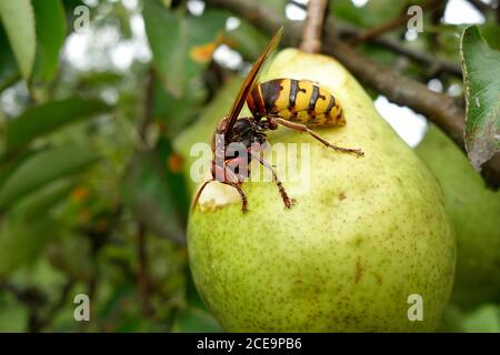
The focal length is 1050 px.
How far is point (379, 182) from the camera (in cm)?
24.6
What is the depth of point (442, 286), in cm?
25.6
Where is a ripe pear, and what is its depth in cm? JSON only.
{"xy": [329, 229], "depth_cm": 23.9}
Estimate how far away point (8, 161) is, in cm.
36.5
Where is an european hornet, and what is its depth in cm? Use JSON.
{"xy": [267, 117], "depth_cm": 25.8}
